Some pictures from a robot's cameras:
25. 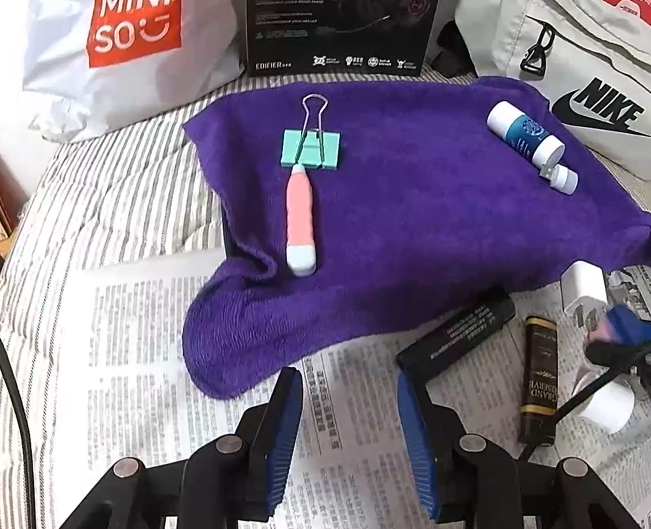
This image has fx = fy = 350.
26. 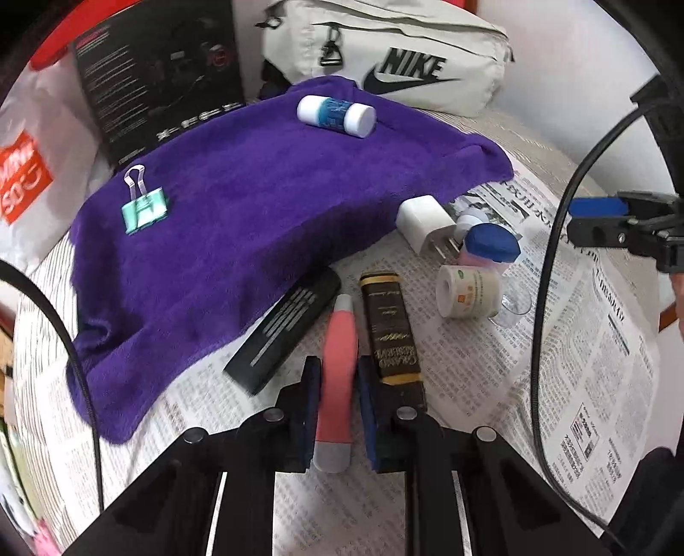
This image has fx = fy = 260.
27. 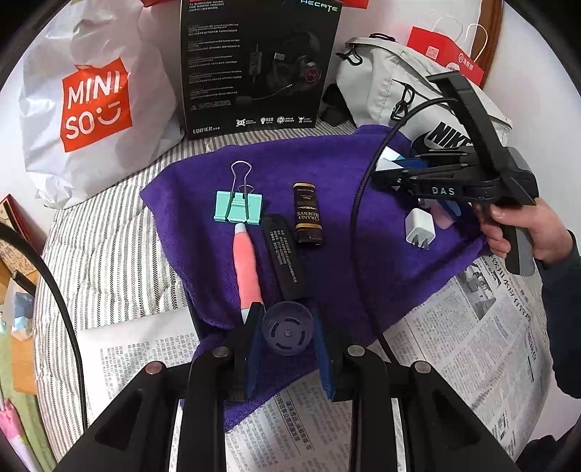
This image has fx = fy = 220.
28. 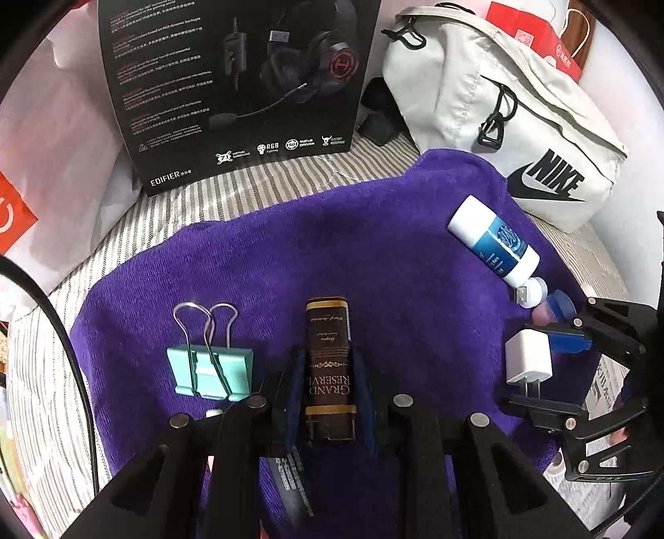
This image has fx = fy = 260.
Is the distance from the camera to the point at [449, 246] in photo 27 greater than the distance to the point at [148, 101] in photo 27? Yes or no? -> Yes
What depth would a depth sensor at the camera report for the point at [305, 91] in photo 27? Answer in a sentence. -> The point at [305, 91] in photo 27 has a depth from the camera of 273 millimetres.
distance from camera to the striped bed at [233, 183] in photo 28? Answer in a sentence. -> From the lens, the striped bed at [233, 183] in photo 28 is about 200 millimetres away.
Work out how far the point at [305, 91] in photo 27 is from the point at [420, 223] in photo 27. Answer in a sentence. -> The Euclidean distance from the point at [305, 91] in photo 27 to the point at [420, 223] in photo 27 measures 251 millimetres.
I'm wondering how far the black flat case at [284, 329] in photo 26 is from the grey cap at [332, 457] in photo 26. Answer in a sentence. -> Between the grey cap at [332, 457] in photo 26 and the black flat case at [284, 329] in photo 26, the distance is 66 millimetres.
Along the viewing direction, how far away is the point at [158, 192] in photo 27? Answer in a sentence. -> Measured from the camera, the point at [158, 192] in photo 27 is 170 millimetres away.
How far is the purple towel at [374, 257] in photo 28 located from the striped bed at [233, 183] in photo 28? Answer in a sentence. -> The actual distance between the purple towel at [374, 257] in photo 28 and the striped bed at [233, 183] in photo 28 is close to 140 millimetres.
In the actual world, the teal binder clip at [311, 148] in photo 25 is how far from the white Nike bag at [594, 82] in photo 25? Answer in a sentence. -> The teal binder clip at [311, 148] in photo 25 and the white Nike bag at [594, 82] in photo 25 are 333 millimetres apart.
